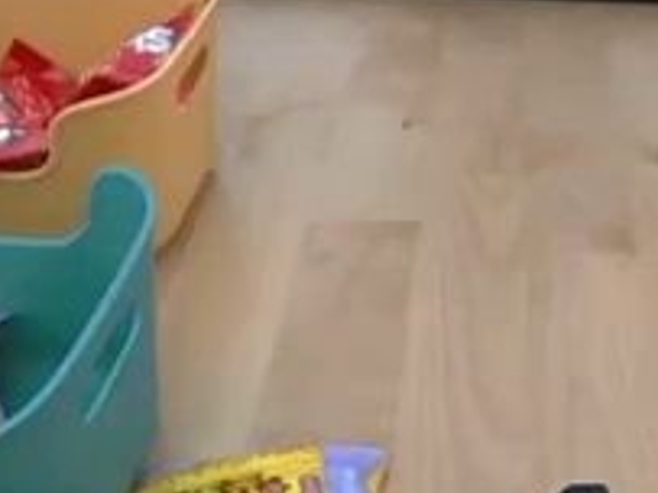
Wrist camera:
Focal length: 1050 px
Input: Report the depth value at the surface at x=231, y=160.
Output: 527 mm
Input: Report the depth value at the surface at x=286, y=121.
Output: 561 mm
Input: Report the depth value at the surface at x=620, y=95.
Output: 569 mm
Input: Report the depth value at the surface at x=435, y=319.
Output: 409 mm
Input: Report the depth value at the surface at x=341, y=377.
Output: 385 mm
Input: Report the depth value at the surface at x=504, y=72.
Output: 599 mm
